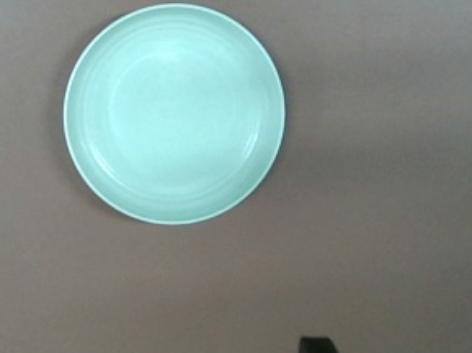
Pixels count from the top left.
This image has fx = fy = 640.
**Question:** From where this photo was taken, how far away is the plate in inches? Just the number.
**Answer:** 20.9

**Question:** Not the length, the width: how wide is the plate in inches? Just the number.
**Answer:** 7.0

